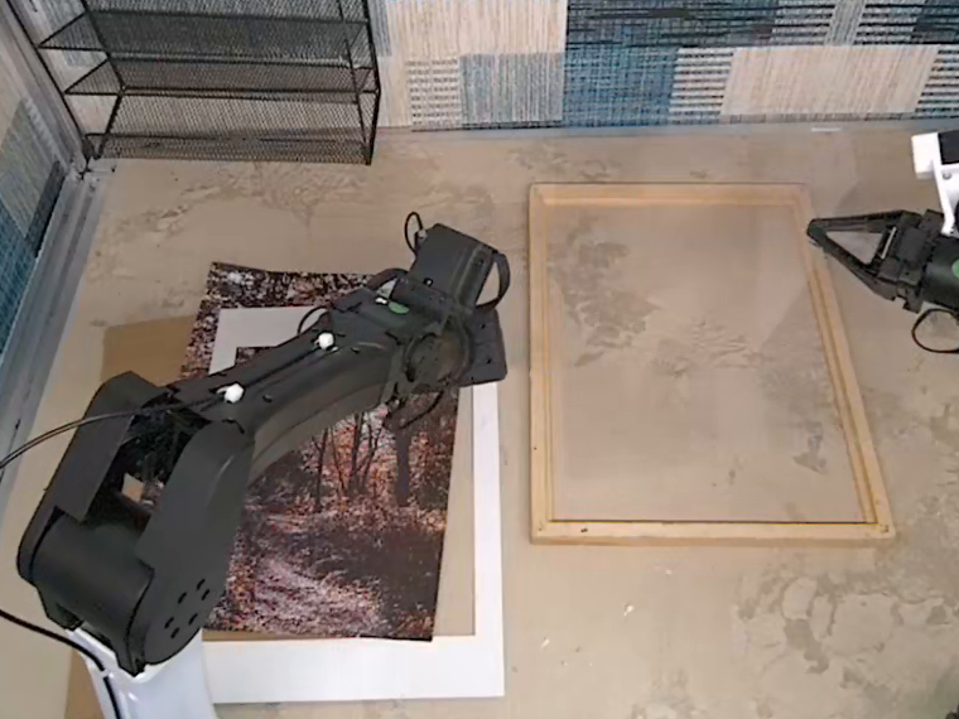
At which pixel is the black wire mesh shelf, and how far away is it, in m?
(184, 18), 1.127 m
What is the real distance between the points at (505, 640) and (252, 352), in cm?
39.8
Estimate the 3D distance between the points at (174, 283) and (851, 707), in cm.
80.2
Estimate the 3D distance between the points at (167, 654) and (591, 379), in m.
0.607
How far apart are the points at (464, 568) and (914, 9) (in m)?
0.825
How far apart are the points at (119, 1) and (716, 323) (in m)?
0.779
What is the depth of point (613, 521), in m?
0.887
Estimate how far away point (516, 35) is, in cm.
117.0
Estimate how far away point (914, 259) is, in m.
0.741
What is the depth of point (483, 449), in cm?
95.9
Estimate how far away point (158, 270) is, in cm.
110.5
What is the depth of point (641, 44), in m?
1.180
